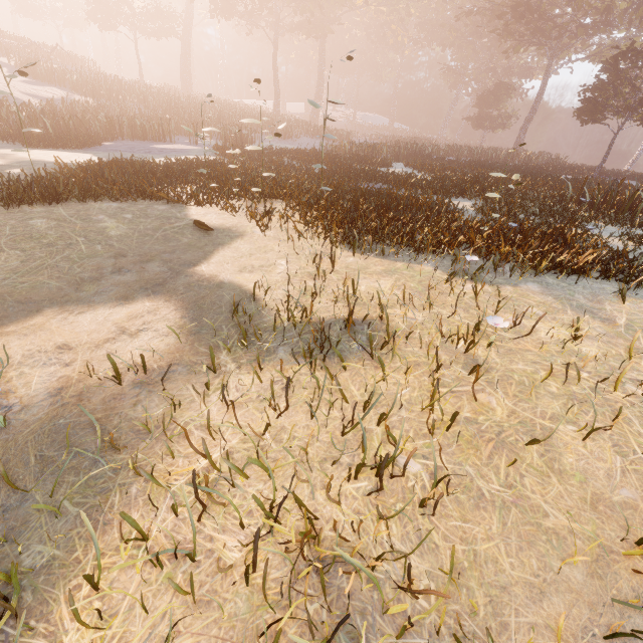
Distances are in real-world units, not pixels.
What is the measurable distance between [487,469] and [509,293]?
3.01 m

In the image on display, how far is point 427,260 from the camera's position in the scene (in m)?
5.27

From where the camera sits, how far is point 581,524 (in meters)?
2.05

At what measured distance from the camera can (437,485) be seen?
2.19 metres

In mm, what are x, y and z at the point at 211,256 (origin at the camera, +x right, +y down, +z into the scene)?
(-1791, -1055, 5234)

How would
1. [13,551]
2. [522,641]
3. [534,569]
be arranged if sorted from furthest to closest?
[13,551]
[534,569]
[522,641]

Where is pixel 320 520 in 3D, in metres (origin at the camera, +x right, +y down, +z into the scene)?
(0.00, 1.28, 2.06)

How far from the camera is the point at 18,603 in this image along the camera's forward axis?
5.73 ft

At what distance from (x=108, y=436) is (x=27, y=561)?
2.93ft

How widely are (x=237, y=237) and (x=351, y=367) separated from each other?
3.73 m

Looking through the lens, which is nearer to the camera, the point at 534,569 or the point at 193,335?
the point at 534,569

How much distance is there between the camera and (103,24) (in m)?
36.8

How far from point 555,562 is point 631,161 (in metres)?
56.2

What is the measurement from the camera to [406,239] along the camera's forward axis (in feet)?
19.2

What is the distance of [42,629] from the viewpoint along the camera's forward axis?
5.38ft

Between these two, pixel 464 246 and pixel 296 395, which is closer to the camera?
pixel 296 395

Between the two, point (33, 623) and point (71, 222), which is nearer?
point (33, 623)

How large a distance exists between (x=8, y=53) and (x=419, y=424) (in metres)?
38.2

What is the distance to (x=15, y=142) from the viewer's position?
12.7 m

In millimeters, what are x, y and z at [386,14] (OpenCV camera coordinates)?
(9688, -45885, 48062)

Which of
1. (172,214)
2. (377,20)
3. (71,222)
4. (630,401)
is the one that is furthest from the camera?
(377,20)

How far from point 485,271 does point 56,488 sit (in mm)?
5734

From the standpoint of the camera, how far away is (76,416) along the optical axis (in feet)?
9.29
